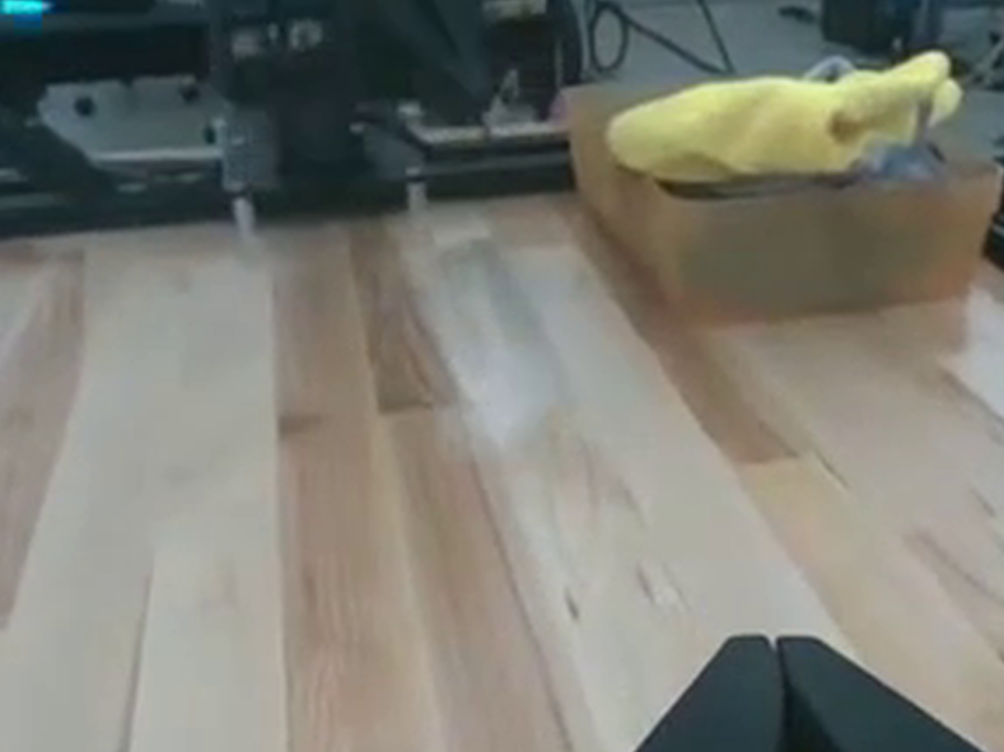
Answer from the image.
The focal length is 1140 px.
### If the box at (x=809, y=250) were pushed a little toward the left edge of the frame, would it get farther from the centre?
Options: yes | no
no

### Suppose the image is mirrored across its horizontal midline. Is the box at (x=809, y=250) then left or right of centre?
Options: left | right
right

